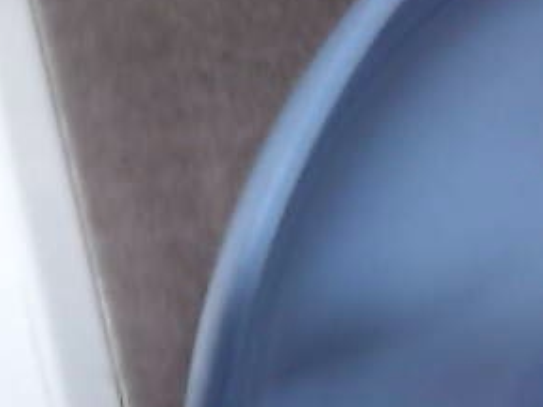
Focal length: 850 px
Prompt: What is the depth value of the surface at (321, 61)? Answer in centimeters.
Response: 11.8 cm

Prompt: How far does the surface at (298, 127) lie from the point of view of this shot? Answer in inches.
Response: 4.5 in

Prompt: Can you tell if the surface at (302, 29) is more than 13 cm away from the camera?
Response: yes

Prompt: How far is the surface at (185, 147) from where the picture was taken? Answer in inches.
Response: 8.4 in

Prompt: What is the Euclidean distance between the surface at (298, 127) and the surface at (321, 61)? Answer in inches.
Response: 0.4 in

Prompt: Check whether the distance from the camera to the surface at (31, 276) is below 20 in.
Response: yes

